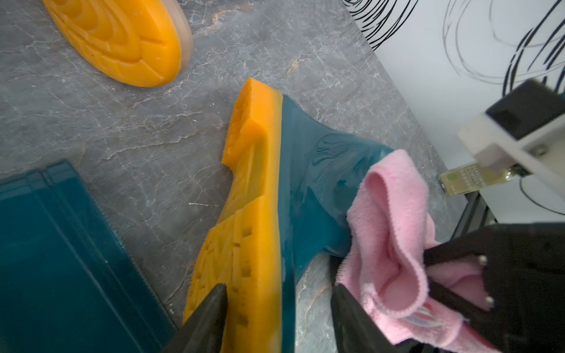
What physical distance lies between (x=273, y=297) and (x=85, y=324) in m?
0.108

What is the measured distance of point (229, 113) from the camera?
209mm

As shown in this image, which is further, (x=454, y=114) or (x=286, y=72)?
(x=454, y=114)

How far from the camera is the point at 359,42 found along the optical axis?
1.347ft

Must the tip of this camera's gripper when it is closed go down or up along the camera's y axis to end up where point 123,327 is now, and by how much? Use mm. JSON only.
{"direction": "down", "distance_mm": 30}

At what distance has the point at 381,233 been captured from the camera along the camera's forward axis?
149 millimetres

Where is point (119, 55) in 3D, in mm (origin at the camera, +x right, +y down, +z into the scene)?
(-116, -83, 141)

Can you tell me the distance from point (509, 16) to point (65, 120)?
59.9cm

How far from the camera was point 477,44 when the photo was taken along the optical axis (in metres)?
0.359

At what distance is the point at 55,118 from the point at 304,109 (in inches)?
9.17

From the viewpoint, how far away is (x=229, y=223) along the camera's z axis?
0.378ft

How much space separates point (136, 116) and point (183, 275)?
0.128 meters

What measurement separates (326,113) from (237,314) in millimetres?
260

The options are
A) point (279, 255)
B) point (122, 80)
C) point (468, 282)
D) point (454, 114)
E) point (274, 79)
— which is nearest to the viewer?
point (279, 255)

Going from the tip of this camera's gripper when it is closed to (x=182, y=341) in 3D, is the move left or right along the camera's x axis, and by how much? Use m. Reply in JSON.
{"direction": "left", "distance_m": 0.031}

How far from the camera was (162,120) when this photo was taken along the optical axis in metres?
0.175

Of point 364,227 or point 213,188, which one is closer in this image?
point 364,227

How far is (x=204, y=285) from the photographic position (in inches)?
4.59

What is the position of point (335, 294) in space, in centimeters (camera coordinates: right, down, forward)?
(2.5, 5.0, 9.0)

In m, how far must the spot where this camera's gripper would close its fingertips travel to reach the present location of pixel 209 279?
0.045

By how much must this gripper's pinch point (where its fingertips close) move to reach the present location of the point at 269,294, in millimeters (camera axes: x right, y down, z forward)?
(-4, -6, -15)

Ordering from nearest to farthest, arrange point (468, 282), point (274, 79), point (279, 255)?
point (279, 255) < point (468, 282) < point (274, 79)

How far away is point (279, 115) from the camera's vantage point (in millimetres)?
147

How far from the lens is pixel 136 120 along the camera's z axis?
0.541 ft

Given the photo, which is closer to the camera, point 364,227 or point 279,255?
point 279,255

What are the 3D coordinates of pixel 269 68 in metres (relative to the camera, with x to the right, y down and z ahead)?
(-0.015, -0.135, 0.260)

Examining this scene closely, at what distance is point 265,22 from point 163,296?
1.090ft
